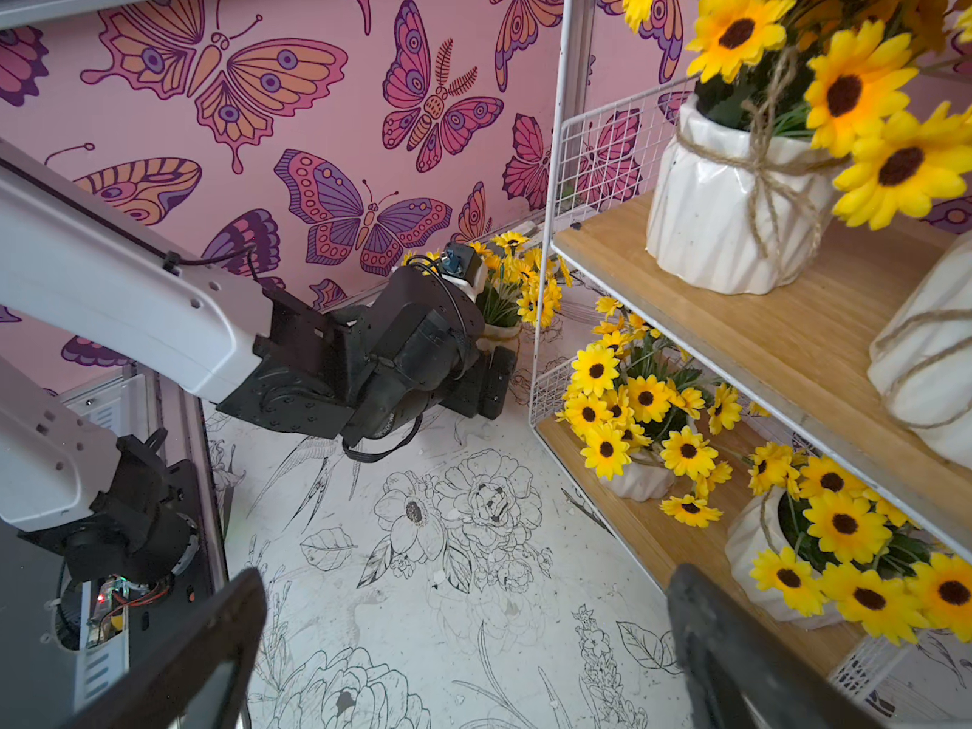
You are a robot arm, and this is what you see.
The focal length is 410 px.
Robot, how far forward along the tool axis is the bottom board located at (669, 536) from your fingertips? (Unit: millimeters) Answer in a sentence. Along where the gripper points, the separation between its tips and the bottom board located at (669, 536) is 213 millimeters.
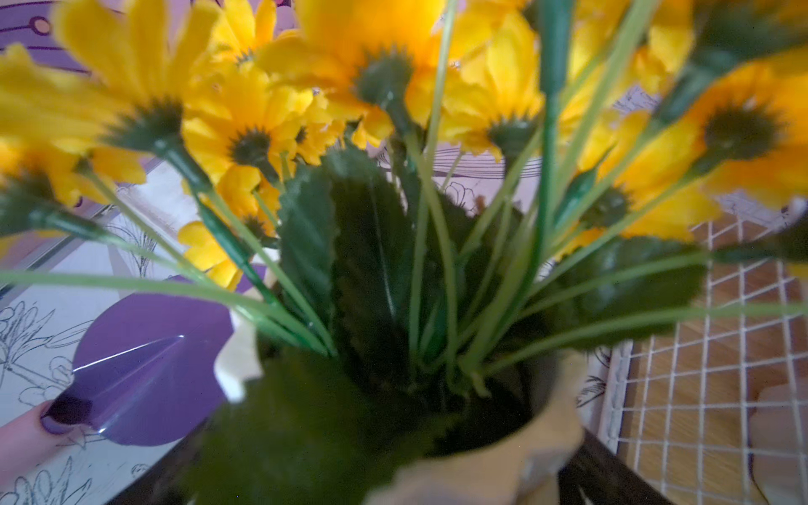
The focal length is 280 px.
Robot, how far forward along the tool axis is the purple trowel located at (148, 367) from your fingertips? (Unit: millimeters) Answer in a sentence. Along where the gripper points, the separation between its tips and the purple trowel located at (148, 367) is 31 millimeters.
